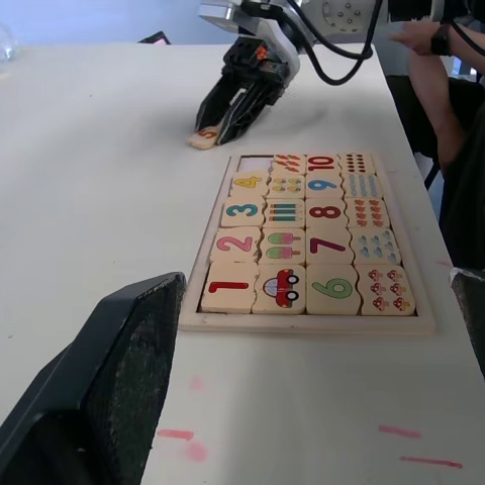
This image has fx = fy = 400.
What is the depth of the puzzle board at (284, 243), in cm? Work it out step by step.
Actual span ≈ 13.4 cm
Opposite edges: (202, 243), (408, 243)
Apparent span = 408 - 202 = 206 px
Distance = focal length · actual span / apparent span = 400 · 13.4 / 206 = 26.0 cm
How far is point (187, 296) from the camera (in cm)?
22.4
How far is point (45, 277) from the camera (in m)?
0.241
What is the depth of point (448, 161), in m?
0.919
